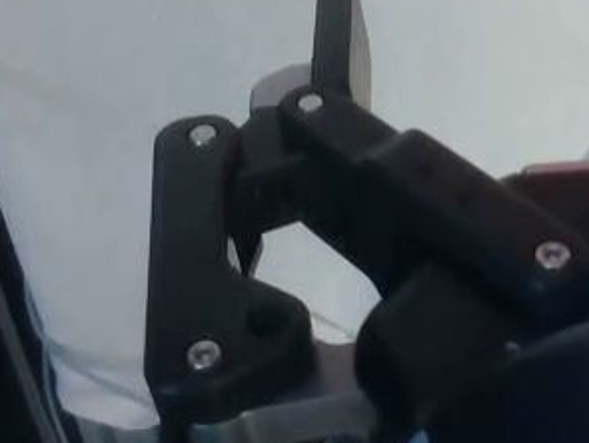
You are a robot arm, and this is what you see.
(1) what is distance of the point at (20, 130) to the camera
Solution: 712mm
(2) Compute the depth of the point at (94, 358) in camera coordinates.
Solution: 867mm
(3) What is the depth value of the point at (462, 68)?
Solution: 645mm
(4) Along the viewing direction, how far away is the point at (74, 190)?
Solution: 744mm
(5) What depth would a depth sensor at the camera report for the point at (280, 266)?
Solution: 778mm
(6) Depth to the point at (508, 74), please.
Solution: 645mm
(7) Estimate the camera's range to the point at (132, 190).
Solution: 740mm
